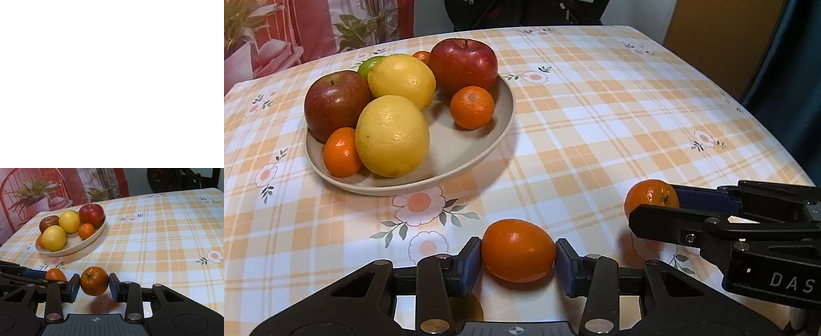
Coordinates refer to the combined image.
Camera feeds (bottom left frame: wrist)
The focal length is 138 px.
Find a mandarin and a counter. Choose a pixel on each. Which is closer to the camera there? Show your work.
Mandarin: pixel (95, 280), depth: about 13.1 cm
Counter: pixel (165, 233), depth: about 24.4 cm
Compare the depths: 13.1 < 24.4
Closer to the camera: mandarin
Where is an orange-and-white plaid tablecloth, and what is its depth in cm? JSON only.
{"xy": [174, 235], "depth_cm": 23.0}
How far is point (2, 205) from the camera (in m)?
0.624
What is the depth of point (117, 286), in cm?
10.3
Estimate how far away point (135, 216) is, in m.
0.341
